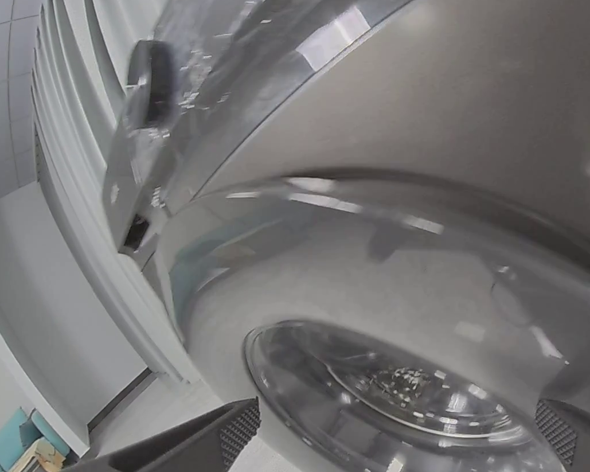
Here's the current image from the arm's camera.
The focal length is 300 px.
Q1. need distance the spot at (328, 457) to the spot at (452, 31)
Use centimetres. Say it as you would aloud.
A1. Forty-two centimetres.

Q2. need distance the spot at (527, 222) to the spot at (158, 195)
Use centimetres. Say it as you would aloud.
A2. Twenty-seven centimetres.

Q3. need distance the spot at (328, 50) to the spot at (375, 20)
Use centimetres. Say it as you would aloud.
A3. Two centimetres.

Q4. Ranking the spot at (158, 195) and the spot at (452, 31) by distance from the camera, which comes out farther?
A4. The spot at (158, 195).

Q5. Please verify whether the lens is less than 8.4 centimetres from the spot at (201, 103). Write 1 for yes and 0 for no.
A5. 0

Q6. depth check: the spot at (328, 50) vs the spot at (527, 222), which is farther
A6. The spot at (328, 50).

